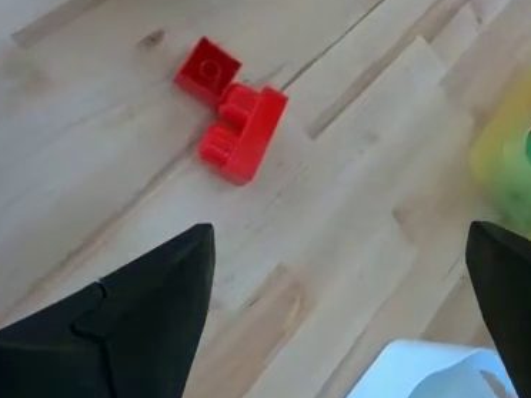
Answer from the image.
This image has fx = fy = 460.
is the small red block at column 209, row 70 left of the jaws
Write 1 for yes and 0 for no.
1
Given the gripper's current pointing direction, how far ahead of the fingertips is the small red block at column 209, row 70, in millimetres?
208
